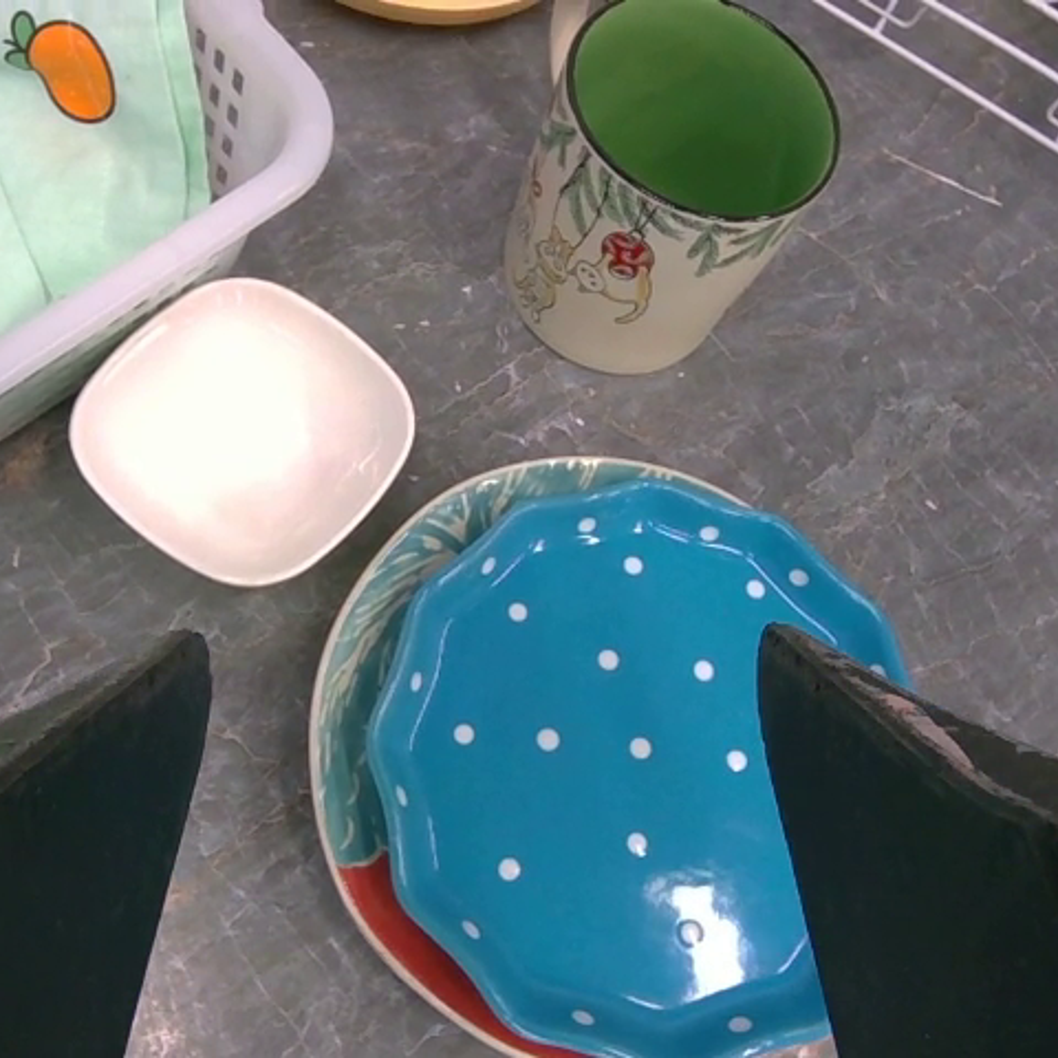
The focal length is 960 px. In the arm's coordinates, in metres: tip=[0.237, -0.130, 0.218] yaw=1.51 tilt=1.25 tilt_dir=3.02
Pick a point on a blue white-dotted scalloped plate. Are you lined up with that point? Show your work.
Blue white-dotted scalloped plate: pixel (569, 772)
Spot straight below the gripper: (386, 775)
Offset right in the image ≈ 0.064 m
Offset up in the image ≈ 0.003 m
Image right, in the arm's axes = (cos(yaw), sin(yaw)) = (cos(1.51), sin(1.51)) = (0.061, 0.998)
Image up, in the arm's axes = (-sin(yaw), cos(yaw)) = (-0.998, 0.061)
Move = offset right × image right + offset up × image up = 0.064 × (0.061, 0.998) + 0.003 × (-0.998, 0.061) = (0.001, 0.064) m
New position = tip + move = (0.237, -0.130) + (0.001, 0.064) = (0.238, -0.066) m
Distance to move = √(0.001² + 0.064²) = 0.064 m
Lined up (within 0.02 m)? 0.064 ≥ 0.02, so no
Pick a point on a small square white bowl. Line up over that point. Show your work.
Small square white bowl: pixel (245, 424)
Spot straight below the gripper: (386, 775)
Offset right in the image ≈ -0.055 m
Offset up in the image ≈ 0.127 m
Image right, in the arm's axes = (cos(yaw), sin(yaw)) = (cos(1.51), sin(1.51)) = (0.061, 0.998)
Image up, in the arm's axes = (-sin(yaw), cos(yaw)) = (-0.998, 0.061)
Move = offset right × image right + offset up × image up = -0.055 × (0.061, 0.998) + 0.127 × (-0.998, 0.061) = (-0.130, -0.047) m
New position = tip + move = (0.237, -0.130) + (-0.130, -0.047) = (0.107, -0.177) m
Distance to move = √((-0.130)² + (-0.047)²) = 0.138 m
Lined up before the move (within 0.02 m)? 0.138 ≥ 0.02, so no
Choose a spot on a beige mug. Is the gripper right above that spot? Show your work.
Beige mug: pixel (686, 144)
Spot straight below the gripper: (386, 775)
Offset right in the image ≈ 0.114 m
Offset up in the image ≈ 0.252 m
Image right, in the arm's axes = (cos(yaw), sin(yaw)) = (cos(1.51), sin(1.51)) = (0.061, 0.998)
Image up, in the arm's axes = (-sin(yaw), cos(yaw)) = (-0.998, 0.061)
Move = offset right × image right + offset up × image up = 0.114 × (0.061, 0.998) + 0.252 × (-0.998, 0.061) = (-0.245, 0.129) m
New position = tip + move = (0.237, -0.130) + (-0.245, 0.129) = (-0.008, -0.001) m
Distance to move = √((-0.245)² + 0.129²) = 0.277 m
Lined up (within 0.02 m)? 0.277 ≥ 0.02, so no
